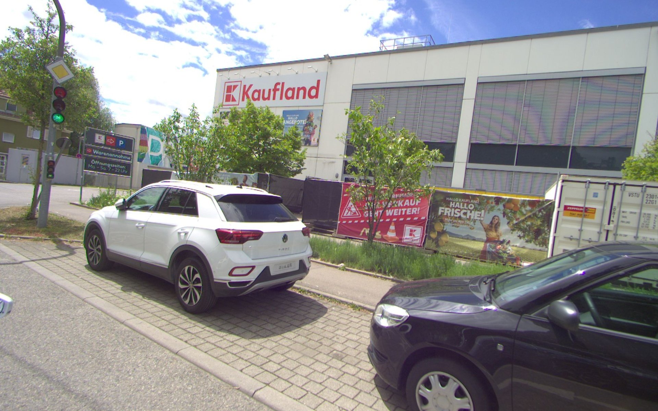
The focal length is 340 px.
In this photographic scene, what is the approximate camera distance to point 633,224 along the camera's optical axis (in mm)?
8861

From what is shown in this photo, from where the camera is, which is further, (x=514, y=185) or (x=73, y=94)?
(x=514, y=185)

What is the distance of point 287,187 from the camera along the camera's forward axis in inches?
738

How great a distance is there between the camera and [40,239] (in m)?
7.20

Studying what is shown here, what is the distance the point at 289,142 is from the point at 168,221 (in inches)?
576

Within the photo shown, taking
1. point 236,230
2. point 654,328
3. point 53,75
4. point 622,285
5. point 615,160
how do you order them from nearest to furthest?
point 622,285
point 654,328
point 236,230
point 53,75
point 615,160

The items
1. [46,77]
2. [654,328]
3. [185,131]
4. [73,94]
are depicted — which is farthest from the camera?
[185,131]

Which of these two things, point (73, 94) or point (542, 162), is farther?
point (542, 162)

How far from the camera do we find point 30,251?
20.8ft

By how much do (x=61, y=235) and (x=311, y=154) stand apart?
18.1 m

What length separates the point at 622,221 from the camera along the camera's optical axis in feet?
29.3

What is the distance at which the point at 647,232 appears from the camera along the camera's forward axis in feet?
28.7

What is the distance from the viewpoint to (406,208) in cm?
1202

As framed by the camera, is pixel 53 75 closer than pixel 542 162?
Yes

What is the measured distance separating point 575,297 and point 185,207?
13.8 feet

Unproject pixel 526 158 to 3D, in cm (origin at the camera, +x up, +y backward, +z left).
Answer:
(289, -1814, -1050)

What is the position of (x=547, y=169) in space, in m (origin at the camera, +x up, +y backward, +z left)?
(2.26, -17.54, -11.25)

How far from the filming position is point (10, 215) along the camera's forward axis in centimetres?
1032

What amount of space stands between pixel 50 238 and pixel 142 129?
55206 millimetres

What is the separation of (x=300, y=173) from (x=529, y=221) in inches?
543

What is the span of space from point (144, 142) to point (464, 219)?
57.8 m

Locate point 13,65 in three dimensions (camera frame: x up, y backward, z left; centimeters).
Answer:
(364, -858, 805)

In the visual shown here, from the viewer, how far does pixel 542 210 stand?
9.81 meters
